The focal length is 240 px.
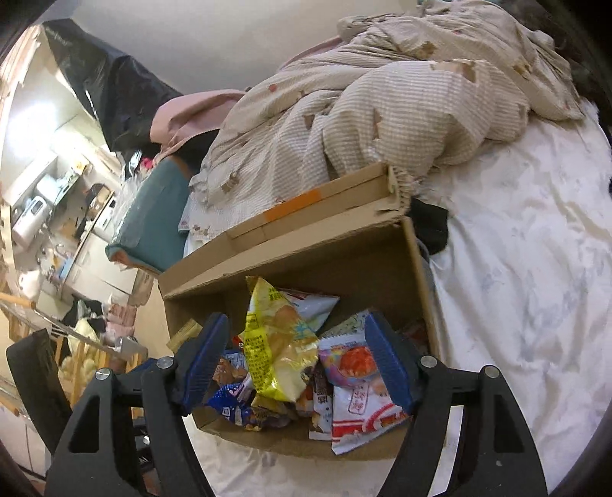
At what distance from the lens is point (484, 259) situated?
0.693 ft

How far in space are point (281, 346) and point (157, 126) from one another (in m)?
0.957

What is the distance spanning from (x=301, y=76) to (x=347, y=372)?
55.4 centimetres

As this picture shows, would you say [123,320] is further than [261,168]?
Yes

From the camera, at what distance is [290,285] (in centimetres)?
29.0

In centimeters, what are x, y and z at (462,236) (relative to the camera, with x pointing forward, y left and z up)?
(24.2, -20.7, 2.2)

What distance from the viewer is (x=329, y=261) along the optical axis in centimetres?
25.4

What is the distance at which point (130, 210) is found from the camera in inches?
21.33

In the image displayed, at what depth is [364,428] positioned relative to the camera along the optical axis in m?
0.152

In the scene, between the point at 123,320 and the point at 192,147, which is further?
the point at 123,320

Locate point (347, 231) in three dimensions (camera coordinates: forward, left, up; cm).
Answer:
(16.2, -3.6, 1.6)

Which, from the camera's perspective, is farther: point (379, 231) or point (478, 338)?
point (478, 338)

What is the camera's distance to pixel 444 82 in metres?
0.202

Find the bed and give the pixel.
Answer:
(536, 290)

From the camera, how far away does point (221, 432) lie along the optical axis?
0.216m

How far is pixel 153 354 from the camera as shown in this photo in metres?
1.410

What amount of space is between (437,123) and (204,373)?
33.8 cm

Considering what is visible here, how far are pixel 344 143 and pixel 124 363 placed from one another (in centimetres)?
201.8
